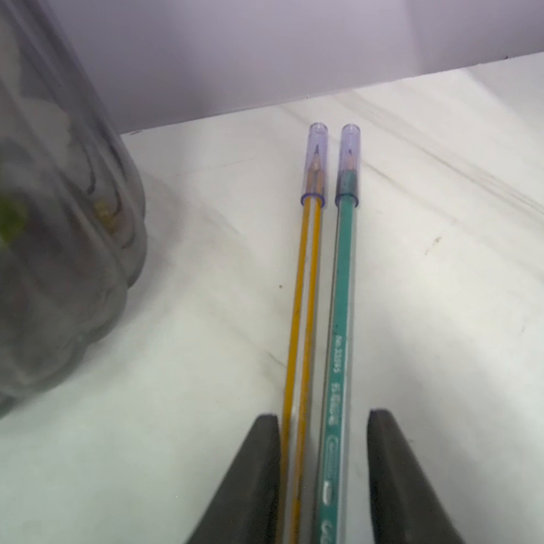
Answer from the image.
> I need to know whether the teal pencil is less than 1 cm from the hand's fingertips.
no
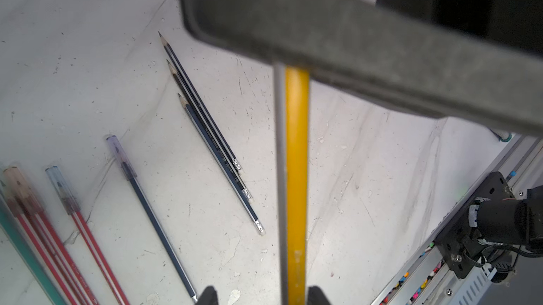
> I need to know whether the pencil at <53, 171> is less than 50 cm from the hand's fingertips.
yes
